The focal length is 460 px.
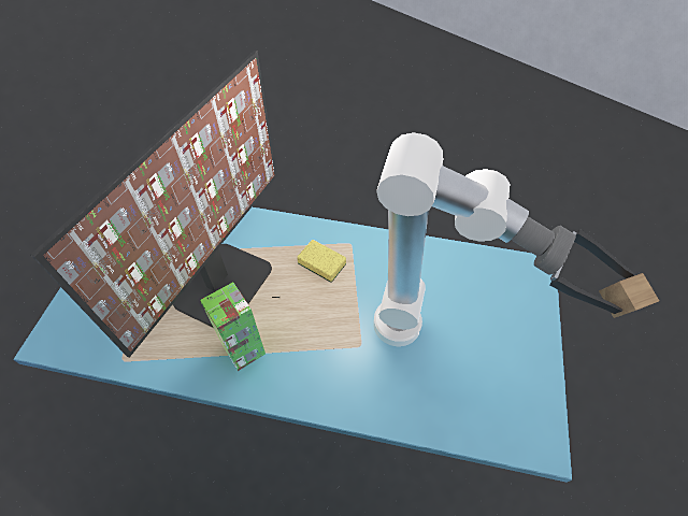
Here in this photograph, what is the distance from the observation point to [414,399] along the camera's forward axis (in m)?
0.998

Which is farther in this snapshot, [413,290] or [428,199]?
[413,290]

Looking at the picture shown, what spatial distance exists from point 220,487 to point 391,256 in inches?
47.33

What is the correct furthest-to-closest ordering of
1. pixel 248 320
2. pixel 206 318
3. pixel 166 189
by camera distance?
pixel 206 318 > pixel 248 320 > pixel 166 189

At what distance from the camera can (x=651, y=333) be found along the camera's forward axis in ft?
6.351

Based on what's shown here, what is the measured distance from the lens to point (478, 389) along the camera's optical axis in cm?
101.2

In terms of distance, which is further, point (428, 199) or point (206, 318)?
point (206, 318)

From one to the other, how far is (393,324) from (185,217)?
0.486 meters

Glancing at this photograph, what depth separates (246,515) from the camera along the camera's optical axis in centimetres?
153.5

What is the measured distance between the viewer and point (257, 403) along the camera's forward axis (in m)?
0.990

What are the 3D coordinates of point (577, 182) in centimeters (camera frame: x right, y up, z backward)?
(124.6, 40.4, -244.4)

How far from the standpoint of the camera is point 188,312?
110.4 cm

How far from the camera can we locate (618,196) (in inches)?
94.02

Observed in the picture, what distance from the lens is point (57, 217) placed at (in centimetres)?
226.8

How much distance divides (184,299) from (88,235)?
0.454 m

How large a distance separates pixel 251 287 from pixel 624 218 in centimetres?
202.2

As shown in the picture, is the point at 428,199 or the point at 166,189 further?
the point at 166,189

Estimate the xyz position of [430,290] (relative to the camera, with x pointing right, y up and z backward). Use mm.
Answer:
(218, -83, -1157)

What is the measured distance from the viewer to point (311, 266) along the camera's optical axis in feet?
3.818

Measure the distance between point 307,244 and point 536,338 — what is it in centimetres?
60.5

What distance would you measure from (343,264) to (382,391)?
0.337 meters

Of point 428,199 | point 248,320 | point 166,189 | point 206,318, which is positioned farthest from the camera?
point 206,318

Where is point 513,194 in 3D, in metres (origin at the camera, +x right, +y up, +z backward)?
(0.883, 0.333, -2.390)
